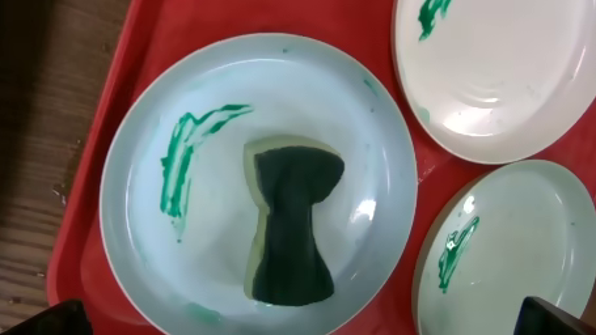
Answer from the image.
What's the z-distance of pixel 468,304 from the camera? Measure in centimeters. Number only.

33.2

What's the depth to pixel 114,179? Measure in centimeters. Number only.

22.1

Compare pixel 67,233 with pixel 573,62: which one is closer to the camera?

pixel 67,233

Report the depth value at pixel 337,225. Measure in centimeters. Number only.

27.7

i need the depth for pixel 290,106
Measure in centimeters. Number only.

25.5

